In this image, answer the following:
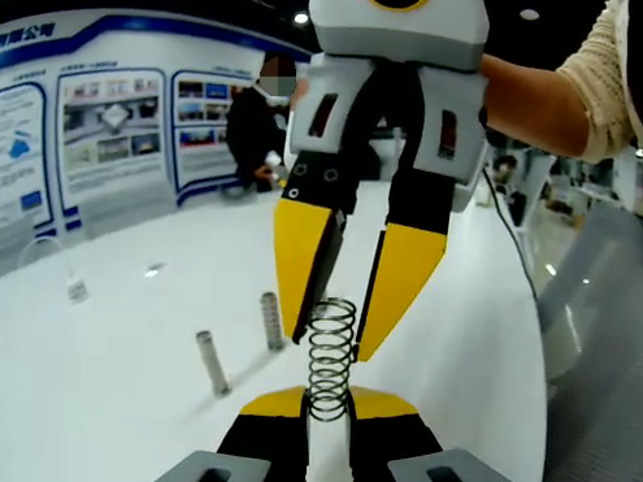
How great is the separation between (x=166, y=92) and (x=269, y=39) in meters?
1.456

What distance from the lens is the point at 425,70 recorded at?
10.1cm

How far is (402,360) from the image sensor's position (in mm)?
223

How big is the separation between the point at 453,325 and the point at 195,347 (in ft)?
0.900

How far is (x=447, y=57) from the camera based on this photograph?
9.1 centimetres

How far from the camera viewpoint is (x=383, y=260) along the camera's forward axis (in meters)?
0.083

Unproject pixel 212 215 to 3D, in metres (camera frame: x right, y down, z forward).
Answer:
(-0.392, -0.097, 0.936)

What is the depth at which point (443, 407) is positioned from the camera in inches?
6.50

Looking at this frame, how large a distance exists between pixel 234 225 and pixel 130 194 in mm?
569

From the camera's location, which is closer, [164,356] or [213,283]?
[164,356]

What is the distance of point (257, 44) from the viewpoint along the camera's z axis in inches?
95.26

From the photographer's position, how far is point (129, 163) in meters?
1.694

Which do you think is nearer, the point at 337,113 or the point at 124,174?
the point at 337,113

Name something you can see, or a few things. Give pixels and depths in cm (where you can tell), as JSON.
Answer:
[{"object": "pin", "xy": [213, 361], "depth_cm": 17.8}, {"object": "spring", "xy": [329, 356]}]

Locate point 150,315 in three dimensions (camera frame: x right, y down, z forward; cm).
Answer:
(-22.3, 9.3, 29.8)

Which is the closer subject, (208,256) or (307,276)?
(307,276)

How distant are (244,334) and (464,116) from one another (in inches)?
10.59

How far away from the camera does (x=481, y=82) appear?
94 millimetres
